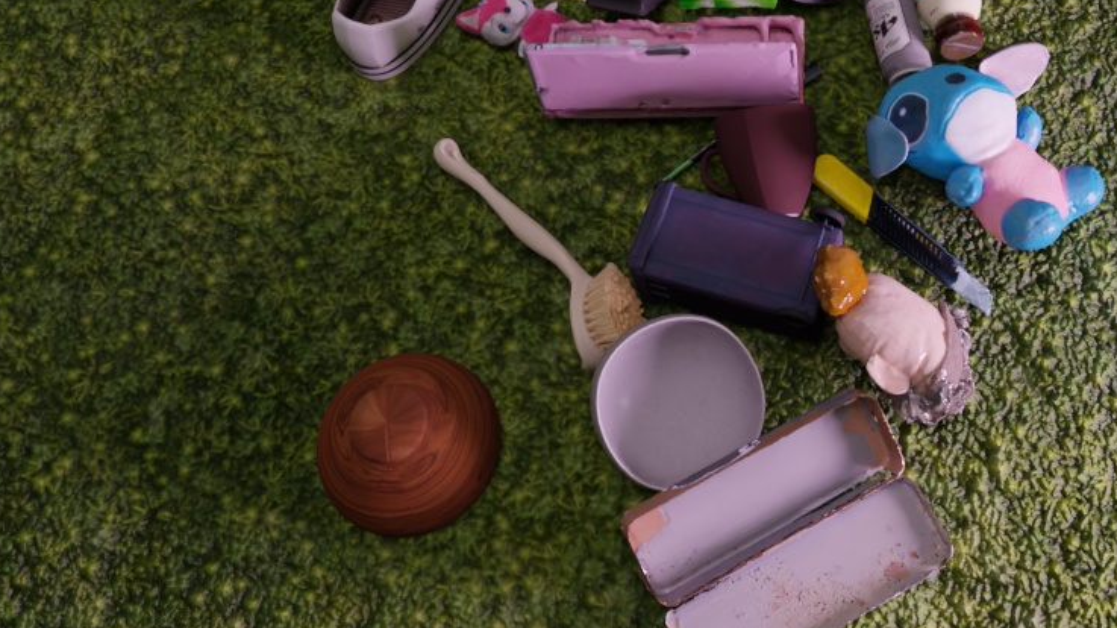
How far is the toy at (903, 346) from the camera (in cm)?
106.5
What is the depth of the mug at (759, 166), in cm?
117.7
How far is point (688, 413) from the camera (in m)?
1.046
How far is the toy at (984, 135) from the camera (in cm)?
115.6
